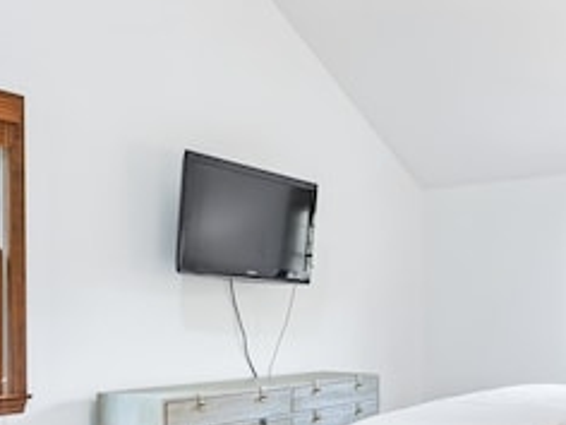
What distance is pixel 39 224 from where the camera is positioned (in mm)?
3267

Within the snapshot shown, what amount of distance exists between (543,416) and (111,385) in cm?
201

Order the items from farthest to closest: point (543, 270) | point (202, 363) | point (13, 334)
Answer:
point (543, 270) → point (202, 363) → point (13, 334)

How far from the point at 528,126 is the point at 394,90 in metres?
0.88

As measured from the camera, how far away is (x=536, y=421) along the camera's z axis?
2156mm

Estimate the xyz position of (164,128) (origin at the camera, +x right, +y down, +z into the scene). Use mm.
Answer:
(-546, -385, 3807)

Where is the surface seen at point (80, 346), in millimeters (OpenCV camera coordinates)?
(-862, 604, 3334)

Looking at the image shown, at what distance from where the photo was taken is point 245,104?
425cm

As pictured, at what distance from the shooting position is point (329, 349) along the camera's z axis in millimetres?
4625

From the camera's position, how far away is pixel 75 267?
11.1 feet

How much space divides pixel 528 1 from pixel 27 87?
240 cm

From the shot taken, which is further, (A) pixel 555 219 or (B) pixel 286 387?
(A) pixel 555 219

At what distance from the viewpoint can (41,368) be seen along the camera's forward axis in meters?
3.19

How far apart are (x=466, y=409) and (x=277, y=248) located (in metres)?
1.76

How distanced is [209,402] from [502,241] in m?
2.73

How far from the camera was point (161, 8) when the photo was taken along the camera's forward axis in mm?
3883

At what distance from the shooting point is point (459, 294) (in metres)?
5.27

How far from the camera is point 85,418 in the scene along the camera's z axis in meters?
3.30

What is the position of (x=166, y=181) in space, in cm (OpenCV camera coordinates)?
(-54, -13, 378)

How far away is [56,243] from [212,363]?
103cm

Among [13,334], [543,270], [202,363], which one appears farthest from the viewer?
[543,270]

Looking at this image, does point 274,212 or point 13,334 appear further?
point 274,212

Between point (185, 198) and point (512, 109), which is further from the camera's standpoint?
point (512, 109)
